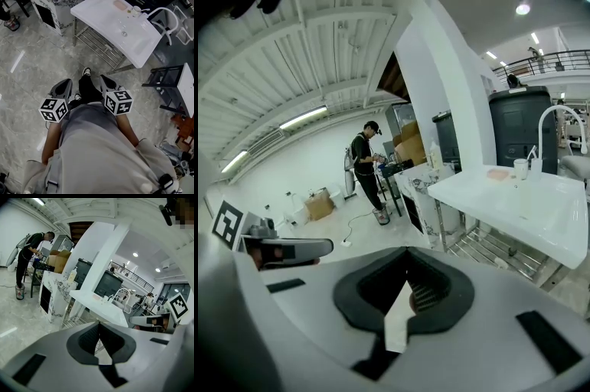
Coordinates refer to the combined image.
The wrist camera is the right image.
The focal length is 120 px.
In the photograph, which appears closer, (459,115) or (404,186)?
(459,115)

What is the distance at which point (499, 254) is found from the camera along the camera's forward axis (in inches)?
29.91

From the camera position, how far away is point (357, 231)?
1.98m

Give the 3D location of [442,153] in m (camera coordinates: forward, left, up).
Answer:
(1.408, -0.645, 0.574)

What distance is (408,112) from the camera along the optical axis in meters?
2.12

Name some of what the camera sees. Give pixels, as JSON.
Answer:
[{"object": "basin", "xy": [532, 206]}, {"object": "curved white faucet", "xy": [540, 137]}]

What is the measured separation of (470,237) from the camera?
3.434ft

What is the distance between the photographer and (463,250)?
0.98 meters

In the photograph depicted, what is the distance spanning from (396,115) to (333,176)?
267.3 cm

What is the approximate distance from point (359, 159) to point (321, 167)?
8.365 feet

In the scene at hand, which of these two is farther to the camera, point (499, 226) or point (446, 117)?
point (446, 117)

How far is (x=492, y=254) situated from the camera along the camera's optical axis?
0.79 m

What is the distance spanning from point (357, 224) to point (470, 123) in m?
2.27

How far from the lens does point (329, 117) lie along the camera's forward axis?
2.87 metres

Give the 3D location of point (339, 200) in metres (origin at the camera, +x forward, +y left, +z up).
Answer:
(3.471, 1.669, -0.135)

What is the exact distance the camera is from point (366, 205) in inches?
116.84

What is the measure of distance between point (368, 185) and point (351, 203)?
69.33 inches

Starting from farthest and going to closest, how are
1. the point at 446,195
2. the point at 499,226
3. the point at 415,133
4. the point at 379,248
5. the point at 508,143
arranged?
the point at 415,133
the point at 379,248
the point at 508,143
the point at 446,195
the point at 499,226
